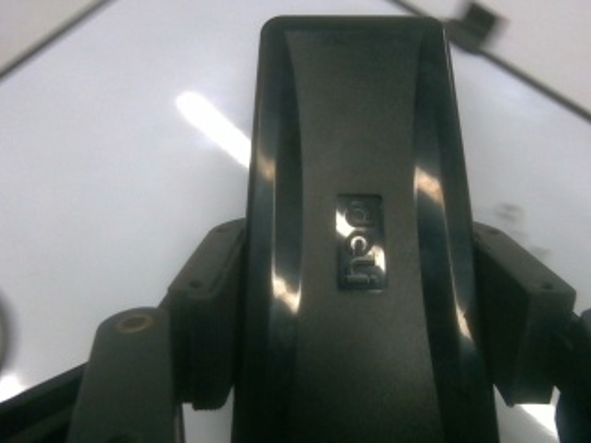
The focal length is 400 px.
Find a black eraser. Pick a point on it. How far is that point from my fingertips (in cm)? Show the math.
Where the fingertips would meet: at (348, 244), depth ≈ 11.2 cm
Black eraser: at (355, 229), depth ≈ 7.8 cm
Ahead = object depth − fingertip depth = 7.8 − 11.2 = -3.4 cm
Right of the fingertips ≈ -0.1 cm
Down from the fingertips ≈ -0.5 cm
Straight-line distance = √(ahead² + right² + down²) = √((-3.4)² + (-0.1)² + (-0.5)²) = 3.4 cm
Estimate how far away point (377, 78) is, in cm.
8.6
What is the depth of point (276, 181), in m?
0.08
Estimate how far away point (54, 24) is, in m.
0.15
